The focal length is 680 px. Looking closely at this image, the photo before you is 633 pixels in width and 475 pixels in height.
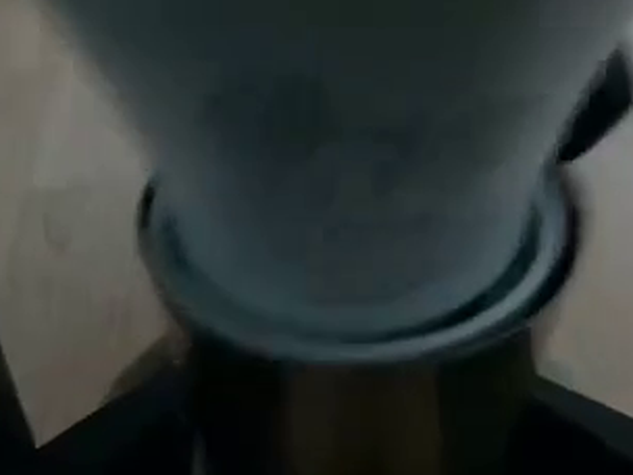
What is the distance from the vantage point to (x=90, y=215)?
18.3 centimetres

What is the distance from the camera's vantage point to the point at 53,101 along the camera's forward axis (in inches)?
8.89

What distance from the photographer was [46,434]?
134 millimetres

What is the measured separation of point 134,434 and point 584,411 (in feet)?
0.186

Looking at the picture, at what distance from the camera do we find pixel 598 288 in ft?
0.523

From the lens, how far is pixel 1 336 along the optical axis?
15.3 cm

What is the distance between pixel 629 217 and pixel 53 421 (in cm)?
14.7

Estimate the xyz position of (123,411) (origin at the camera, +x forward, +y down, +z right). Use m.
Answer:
(0.083, 0.022, -0.024)

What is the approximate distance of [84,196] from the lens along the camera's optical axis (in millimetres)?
189

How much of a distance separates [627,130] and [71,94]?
6.95 inches

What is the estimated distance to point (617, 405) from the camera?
0.448 feet

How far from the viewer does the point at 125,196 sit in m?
0.188

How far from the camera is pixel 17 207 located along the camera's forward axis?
0.186 m

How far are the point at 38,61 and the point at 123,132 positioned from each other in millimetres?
63

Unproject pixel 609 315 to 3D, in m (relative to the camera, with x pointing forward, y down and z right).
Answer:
(0.154, 0.018, 0.065)

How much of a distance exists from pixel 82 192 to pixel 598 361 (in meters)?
0.139

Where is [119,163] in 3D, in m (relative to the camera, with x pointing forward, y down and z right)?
(0.200, -0.022, -0.059)
